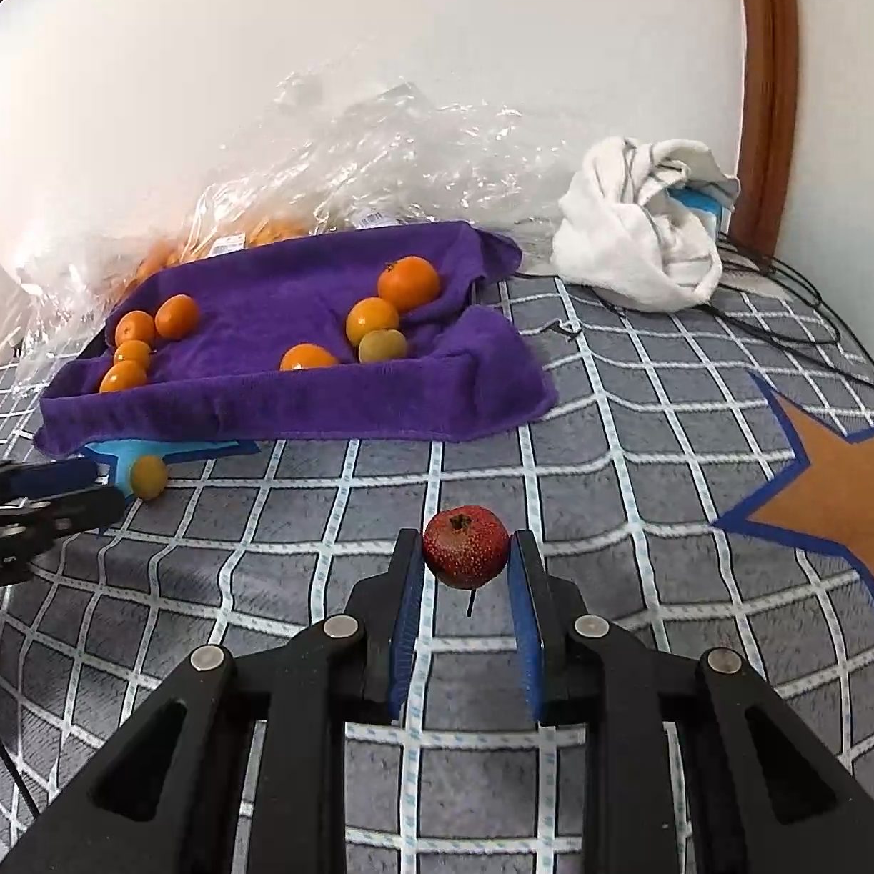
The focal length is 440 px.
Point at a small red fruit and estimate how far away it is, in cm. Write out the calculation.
Position in the image: (466, 547)
Edge pixels: (440, 511), (491, 579)
Size in pixels = √((491 − 440)² + (579 − 511)²) = 85 px
True size ≈ 2.3 cm
Distance = focal length × true size / size in pixels = 440 × 2.3 / 85 = 11.9 cm
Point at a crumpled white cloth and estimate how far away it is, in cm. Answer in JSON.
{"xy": [649, 230], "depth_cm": 25.9}
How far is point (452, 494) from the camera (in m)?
0.192
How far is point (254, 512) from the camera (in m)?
0.191
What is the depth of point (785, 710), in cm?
4.6
